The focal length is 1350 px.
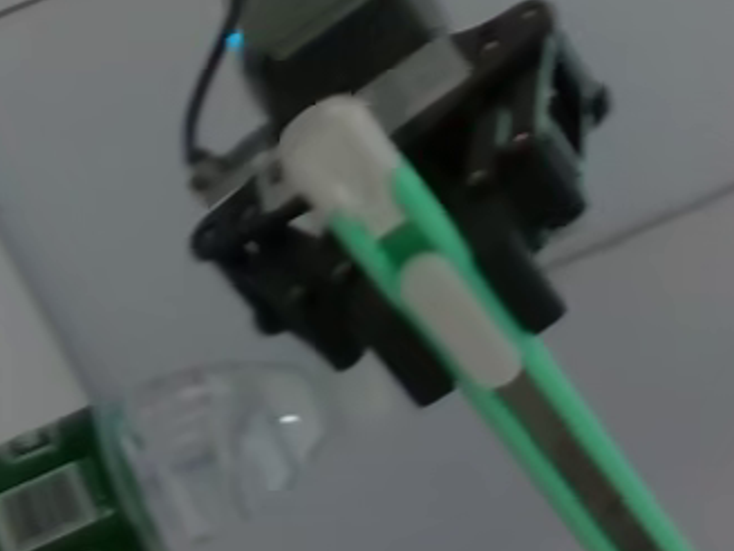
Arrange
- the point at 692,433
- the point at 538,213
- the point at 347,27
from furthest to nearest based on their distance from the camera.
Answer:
the point at 692,433 → the point at 347,27 → the point at 538,213

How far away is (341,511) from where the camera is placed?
2.945 feet

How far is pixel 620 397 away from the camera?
90.0 centimetres

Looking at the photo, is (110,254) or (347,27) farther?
(110,254)

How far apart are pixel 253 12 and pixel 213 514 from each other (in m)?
0.172

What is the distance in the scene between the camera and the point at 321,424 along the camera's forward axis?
0.486 metres

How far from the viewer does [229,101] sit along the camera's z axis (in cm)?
94.0

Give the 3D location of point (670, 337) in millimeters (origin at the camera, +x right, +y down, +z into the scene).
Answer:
(210, 42, 939)

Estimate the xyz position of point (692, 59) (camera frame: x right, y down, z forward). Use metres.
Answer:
(0.244, -0.162, 1.003)

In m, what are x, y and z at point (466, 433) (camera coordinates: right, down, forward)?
(0.067, 0.106, 0.922)

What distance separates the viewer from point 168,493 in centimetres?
46.4

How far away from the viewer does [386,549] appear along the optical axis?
2.804ft

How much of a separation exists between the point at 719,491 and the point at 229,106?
1.351 ft

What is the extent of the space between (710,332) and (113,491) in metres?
0.567

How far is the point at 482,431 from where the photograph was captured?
0.920 meters

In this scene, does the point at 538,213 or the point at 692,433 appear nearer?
the point at 538,213

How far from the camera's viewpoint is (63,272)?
969 millimetres

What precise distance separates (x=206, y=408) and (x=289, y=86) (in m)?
0.115

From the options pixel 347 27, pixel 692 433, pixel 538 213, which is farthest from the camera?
pixel 692 433

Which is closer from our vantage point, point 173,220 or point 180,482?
point 180,482

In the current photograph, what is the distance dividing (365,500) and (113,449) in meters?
0.453

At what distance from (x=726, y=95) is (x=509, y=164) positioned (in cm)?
73.5

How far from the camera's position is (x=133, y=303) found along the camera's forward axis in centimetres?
99.1
